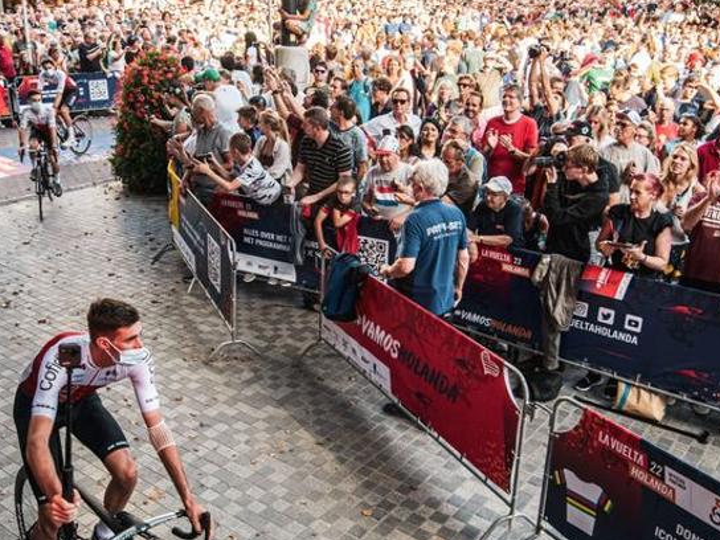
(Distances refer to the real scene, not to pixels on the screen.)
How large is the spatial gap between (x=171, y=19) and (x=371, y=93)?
758 inches

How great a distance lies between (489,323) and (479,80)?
8.12 metres

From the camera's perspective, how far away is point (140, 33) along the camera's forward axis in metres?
26.6

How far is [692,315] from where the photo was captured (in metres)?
6.75

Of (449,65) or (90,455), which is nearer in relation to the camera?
(90,455)

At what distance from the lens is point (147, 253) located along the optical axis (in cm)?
1102

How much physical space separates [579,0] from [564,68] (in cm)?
3790

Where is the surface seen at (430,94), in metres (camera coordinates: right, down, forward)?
(1.19, -2.99, 15.06)

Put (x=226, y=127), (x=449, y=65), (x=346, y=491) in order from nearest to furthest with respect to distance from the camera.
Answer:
(x=346, y=491) < (x=226, y=127) < (x=449, y=65)

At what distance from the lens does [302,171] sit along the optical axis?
9358 mm

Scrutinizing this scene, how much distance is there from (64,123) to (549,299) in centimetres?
1216

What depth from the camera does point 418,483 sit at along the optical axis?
6.26 meters

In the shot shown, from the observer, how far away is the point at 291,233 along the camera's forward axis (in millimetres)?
9075

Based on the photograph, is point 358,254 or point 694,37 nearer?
point 358,254

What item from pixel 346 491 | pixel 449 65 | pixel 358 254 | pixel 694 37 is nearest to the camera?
pixel 346 491

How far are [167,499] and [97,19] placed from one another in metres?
26.8

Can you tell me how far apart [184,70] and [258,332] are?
245 inches

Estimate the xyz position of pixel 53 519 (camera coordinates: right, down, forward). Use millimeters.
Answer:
(-1403, 1140, 3878)

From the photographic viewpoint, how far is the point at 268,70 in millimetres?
13161

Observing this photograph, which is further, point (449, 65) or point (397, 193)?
point (449, 65)

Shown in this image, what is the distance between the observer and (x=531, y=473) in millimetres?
6349

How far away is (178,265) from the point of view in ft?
34.9

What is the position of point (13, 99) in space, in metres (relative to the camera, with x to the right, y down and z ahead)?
(-8.24, -4.04, 20.38)
